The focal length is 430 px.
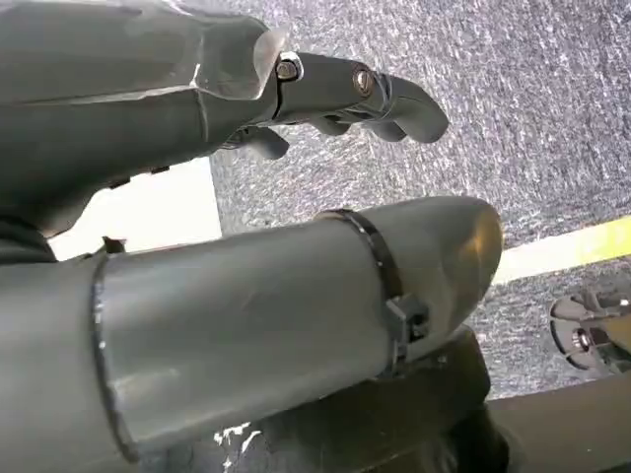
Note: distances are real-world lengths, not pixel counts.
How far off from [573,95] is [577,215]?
15.6cm

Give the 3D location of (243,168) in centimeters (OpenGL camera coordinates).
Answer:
(-18.8, 17.9, -113.1)

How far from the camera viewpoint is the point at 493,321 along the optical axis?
24.83 inches

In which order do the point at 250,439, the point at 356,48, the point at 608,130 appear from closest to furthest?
1. the point at 250,439
2. the point at 608,130
3. the point at 356,48

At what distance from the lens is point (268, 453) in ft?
0.26

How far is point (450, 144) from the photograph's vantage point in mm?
679

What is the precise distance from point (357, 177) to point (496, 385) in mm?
437

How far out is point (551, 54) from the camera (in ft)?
1.83

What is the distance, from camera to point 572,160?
54.2 cm

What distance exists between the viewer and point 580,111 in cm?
53.3

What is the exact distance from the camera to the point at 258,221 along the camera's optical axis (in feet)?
3.56

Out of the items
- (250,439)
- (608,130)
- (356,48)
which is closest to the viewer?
(250,439)

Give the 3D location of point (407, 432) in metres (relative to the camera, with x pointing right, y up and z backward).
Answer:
(0.019, -0.040, -0.086)

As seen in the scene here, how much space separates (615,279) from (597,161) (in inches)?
5.83

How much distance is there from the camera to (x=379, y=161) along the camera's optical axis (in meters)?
0.79

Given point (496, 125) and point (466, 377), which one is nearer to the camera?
point (466, 377)

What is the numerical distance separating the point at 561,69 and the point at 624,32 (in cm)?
7.5

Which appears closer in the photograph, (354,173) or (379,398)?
(379,398)

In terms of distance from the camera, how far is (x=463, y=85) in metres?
0.66

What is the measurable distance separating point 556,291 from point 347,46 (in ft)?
1.92

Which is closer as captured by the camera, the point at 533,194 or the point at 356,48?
the point at 533,194

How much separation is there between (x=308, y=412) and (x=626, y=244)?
55.8 centimetres

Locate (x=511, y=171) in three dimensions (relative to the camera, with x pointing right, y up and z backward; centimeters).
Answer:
(28.3, 9.3, -60.5)
